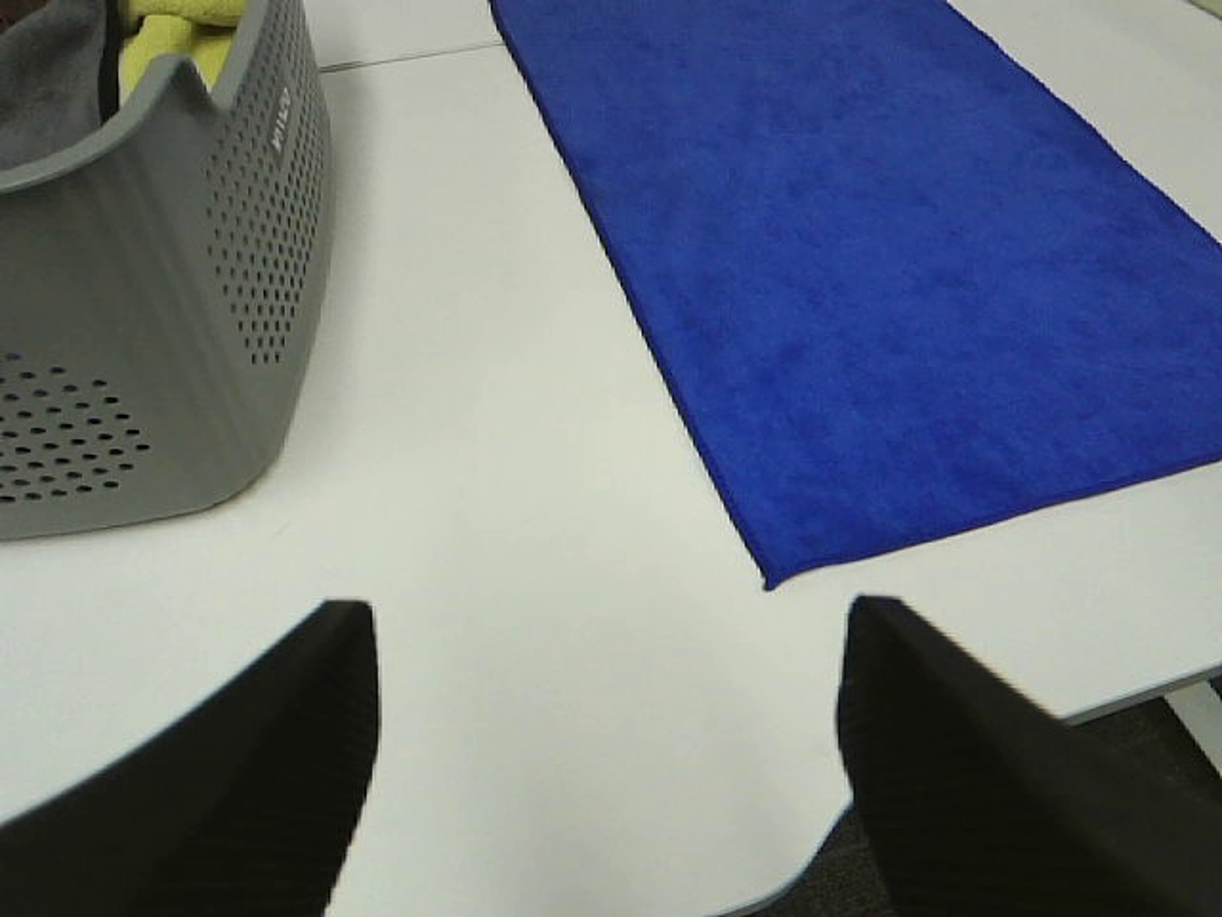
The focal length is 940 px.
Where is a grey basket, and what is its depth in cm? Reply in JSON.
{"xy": [167, 243], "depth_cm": 34.5}
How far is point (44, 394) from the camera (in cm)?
36.4
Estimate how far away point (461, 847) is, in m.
0.350
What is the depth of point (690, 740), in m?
0.374
